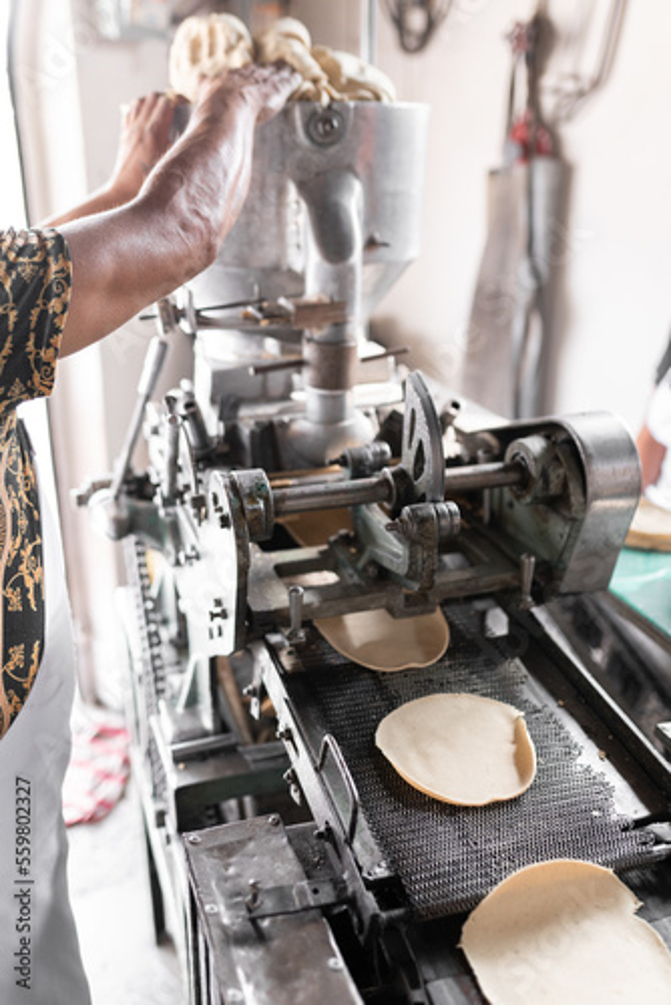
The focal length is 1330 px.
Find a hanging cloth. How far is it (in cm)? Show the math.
Pixel: (519, 256)
Endpoints: (507, 417), (535, 19)
Size in the image = √((535 − 507)² + (417 − 19)²) = 399 px
Real size ≈ 66.1 cm
Depth = focal length × real size / size in the image = 1330 × 66.1 / 399 = 220.3 cm
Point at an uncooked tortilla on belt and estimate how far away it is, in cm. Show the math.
Pixel: (459, 748)
Endpoints: (376, 730), (535, 764)
Size in the image = √((535 − 376)² + (764 − 730)²) = 163 px
Real size ≈ 14.3 cm
Depth = focal length × real size / size in the image = 1330 × 14.3 / 163 = 116.7 cm
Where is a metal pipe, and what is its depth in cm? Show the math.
Pixel: (386, 487)
Endpoints: (274, 501), (525, 471)
Size in the image = √((525 − 274)² + (501 − 471)²) = 253 px
Real size ≈ 23.6 cm
Depth = focal length × real size / size in the image = 1330 × 23.6 / 253 = 124.1 cm
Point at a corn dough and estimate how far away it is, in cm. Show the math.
Pixel: (266, 49)
Endpoints: (173, 43), (390, 81)
Size in the image = √((390 − 173)² + (81 − 43)²) = 220 px
Real size ≈ 22.9 cm
Depth = focal length × real size / size in the image = 1330 × 22.9 / 220 = 138.4 cm
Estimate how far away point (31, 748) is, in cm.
126.7
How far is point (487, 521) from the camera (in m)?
1.397
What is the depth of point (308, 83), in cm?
136.9
